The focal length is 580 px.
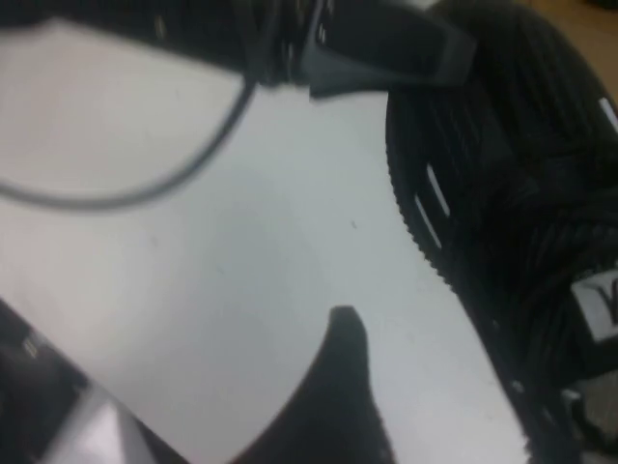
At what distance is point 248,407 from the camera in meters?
0.504

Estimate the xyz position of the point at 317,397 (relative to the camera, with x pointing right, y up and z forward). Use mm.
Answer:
(2, -23, 85)

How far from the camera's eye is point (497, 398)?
0.438 metres

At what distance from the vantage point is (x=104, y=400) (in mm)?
545

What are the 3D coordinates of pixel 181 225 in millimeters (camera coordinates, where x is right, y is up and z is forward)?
(-123, 13, 595)

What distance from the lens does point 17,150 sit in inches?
28.01

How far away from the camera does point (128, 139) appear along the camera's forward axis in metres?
0.657

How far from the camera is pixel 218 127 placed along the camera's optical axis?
0.620 m

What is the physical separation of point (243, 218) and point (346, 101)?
6.06 inches

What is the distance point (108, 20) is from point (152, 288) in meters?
0.343

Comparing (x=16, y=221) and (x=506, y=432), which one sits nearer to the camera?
(x=506, y=432)

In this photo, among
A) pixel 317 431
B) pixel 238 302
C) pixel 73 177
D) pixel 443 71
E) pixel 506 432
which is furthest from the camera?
pixel 73 177

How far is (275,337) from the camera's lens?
51.7cm

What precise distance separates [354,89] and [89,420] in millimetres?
402

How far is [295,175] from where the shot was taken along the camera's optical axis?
567 mm

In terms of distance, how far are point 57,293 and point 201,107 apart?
25.1 cm

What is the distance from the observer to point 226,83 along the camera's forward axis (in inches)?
25.08

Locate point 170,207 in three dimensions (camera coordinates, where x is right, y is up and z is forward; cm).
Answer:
(-13.6, 3.3, 60.7)

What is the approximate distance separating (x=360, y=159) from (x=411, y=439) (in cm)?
25.1

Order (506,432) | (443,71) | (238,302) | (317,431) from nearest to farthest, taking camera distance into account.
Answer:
(317,431) → (443,71) → (506,432) → (238,302)

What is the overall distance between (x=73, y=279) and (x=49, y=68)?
28.9cm

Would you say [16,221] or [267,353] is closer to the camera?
[267,353]

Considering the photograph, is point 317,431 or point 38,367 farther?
point 38,367
